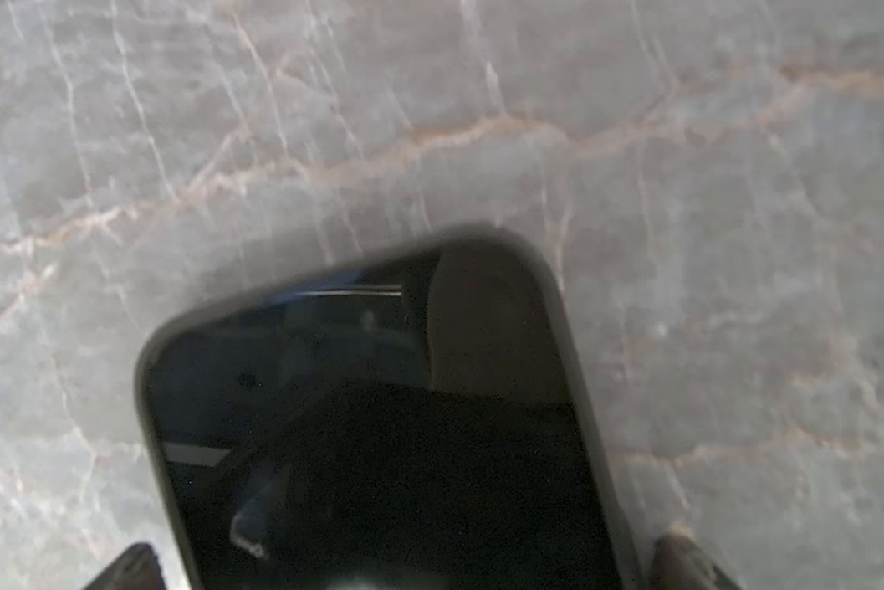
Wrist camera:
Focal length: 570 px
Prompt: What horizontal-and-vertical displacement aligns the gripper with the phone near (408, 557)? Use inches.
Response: 0.1 inches right; 0.1 inches up

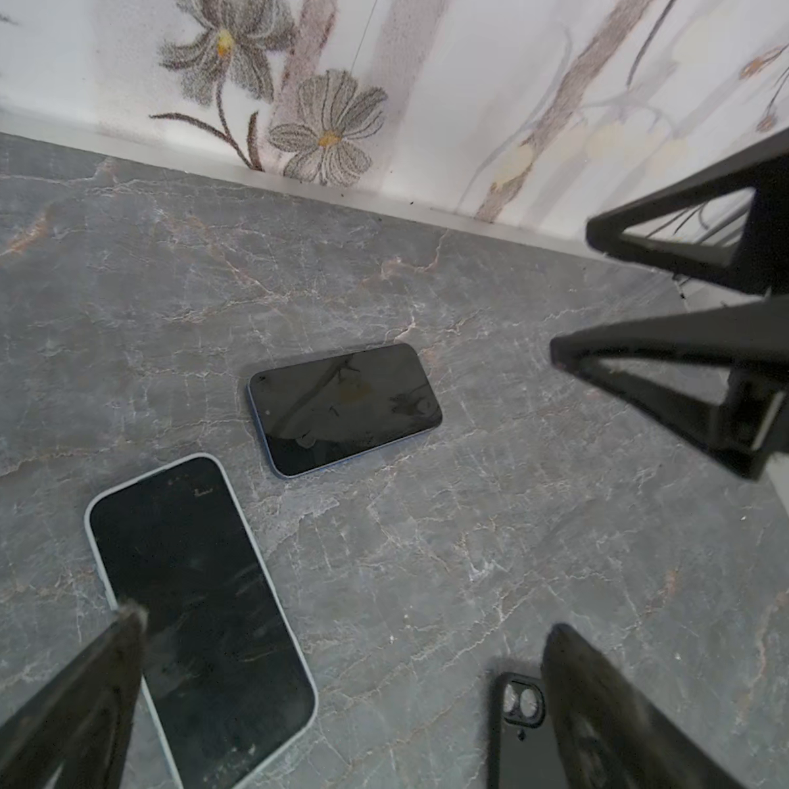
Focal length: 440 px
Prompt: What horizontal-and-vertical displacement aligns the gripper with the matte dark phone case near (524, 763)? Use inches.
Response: 4.5 inches right; 9.1 inches down

